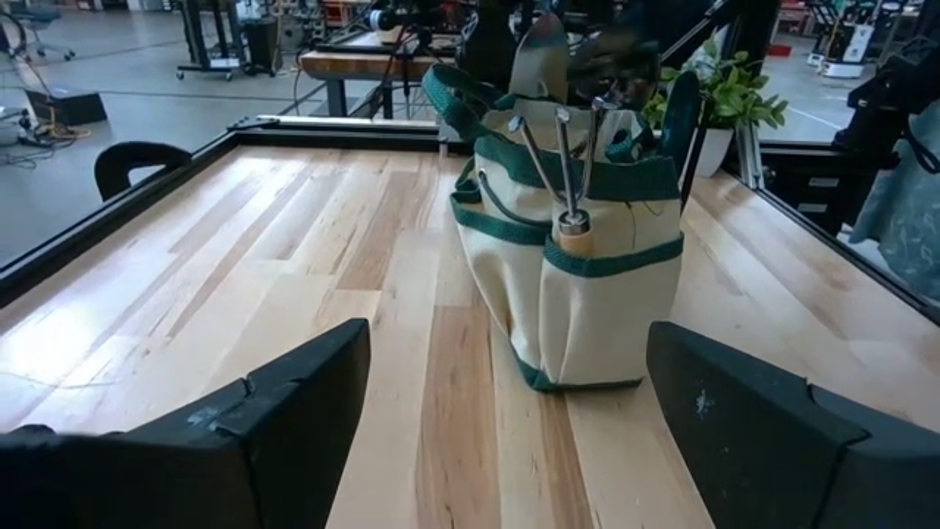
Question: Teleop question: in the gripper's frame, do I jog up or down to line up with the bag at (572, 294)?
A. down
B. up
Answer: A.

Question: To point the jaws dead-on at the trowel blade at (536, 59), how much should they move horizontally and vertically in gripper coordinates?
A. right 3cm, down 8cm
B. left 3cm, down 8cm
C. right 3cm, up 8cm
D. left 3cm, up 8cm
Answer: C.

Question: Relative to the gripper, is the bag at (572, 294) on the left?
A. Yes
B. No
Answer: B.

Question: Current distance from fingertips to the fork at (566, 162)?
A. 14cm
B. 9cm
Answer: A.

